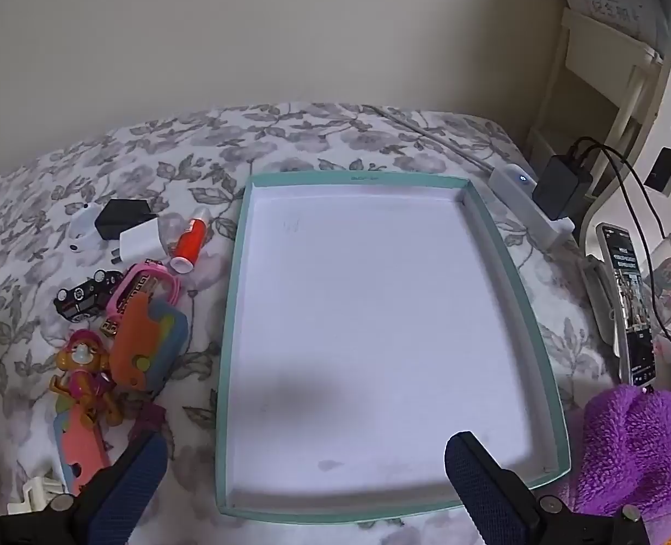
Depth to the point at <158, 503>, please. I need it in cm. Round it. 16 centimeters
Tell me the distance from the viewpoint to the point at <573, 316>. I need it in cm. Round it. 27 centimeters
What's the extra depth of the point at <58, 153> beyond the point at <232, 150>? I need it in cm. Round it. 7 centimeters
Which one is deeper in the image, the point at <544, 155> or the point at <245, 358>? the point at <544, 155>
So how far is the point at <544, 155> from the point at <476, 132>? I need it in cm. Round it. 15 centimeters
the camera and the point at <476, 132> more than 20 centimeters apart? yes
